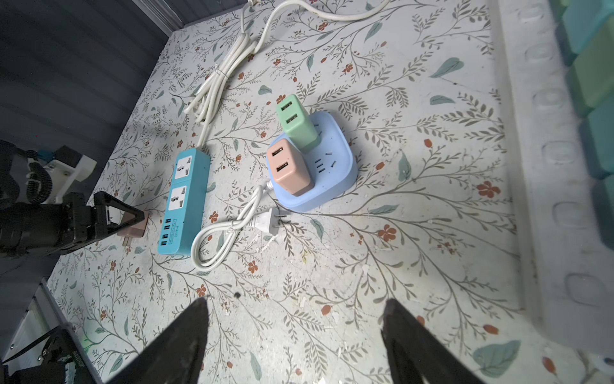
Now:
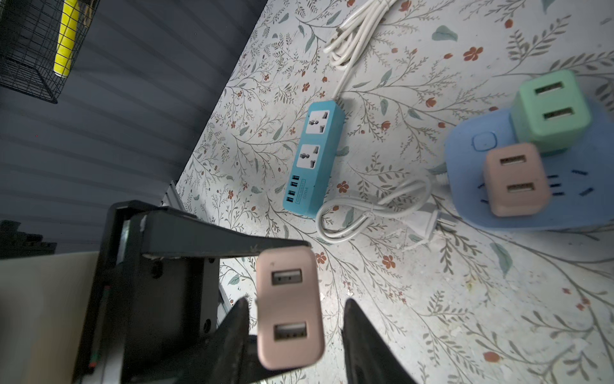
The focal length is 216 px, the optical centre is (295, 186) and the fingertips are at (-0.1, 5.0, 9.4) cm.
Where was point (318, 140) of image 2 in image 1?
[184, 182]
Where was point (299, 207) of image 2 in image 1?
[172, 246]
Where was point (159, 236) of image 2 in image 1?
out of view
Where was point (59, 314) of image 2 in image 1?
out of view
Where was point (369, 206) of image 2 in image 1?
[229, 223]
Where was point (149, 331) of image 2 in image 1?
out of view
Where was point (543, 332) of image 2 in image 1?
[347, 271]
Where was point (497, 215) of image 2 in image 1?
[293, 194]
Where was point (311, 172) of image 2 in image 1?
[180, 211]
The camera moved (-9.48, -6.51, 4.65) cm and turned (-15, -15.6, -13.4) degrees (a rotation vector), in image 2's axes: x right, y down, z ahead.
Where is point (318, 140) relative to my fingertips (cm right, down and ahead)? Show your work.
In image 1: (184, 182)
Lens distortion: small
Without the rotation = (184, 182) rotated by (15, 15.6, 13.4) degrees = (257, 109)
Parallax in x = 257 - 318 = -61 px
Pixels from centre = 257 - 295 = -38 px
Depth = (focal length · move right - pixels from centre · move ahead) / parallax = (216 · (-9.48) - (-38) · 4.65) / (-61) = (-2047.68 - (-176.7)) / (-61) = -1870.98 / (-61) = 30.7 cm
Right of the camera ≈ 3.1 cm
Down from the camera ≈ -6.1 cm
From the fingertips = (right, down, depth) - fingertips = (3.1, -6.1, 30.7) - (-0.1, 5.0, 9.4) = (3.2, -11.1, 21.3) cm
If I closed now, would that point be between the fingertips? no
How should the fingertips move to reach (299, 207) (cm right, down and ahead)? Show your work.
In image 1: (172, 246)
Lens distortion: small
Without the rotation = (172, 246) rotated by (15, 15.6, 13.4) degrees = (240, 165)
Parallax in x = 240 - 299 = -59 px
Pixels from centre = 240 - 295 = -55 px
Depth = (focal length · move right - pixels from centre · move ahead) / parallax = (216 · (-9.48) - (-55) · 4.65) / (-59) = (-2047.68 - (-255.75)) / (-59) = -1791.93 / (-59) = 30.4 cm
Right of the camera ≈ 0.4 cm
Down from the camera ≈ 2.7 cm
From the fingertips = (right, down, depth) - fingertips = (0.4, 2.7, 30.4) - (-0.1, 5.0, 9.4) = (0.5, -2.3, 21.0) cm
If I closed now, would that point be between the fingertips? no
